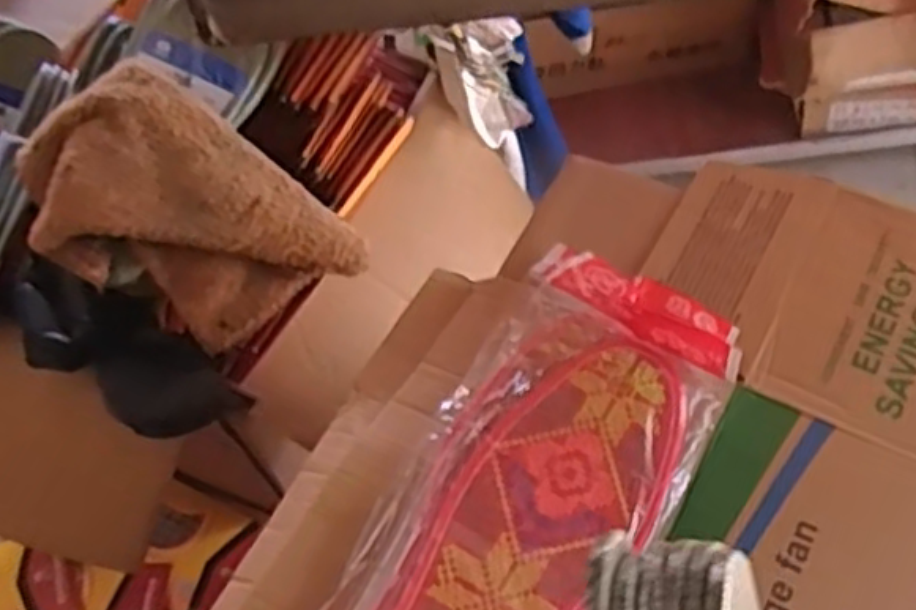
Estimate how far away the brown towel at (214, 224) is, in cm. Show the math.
Edges: (46, 118), (278, 314)
Real span ~ 20.5 cm
Span in pixels = sqrt((278 - 46)**2 + (314 - 118)**2) = 304 px
Focal length ~ 960 px
Distance from the camera = focal length * real span / span in pixels = 960 * 20.5 / 304 = 64.7 cm
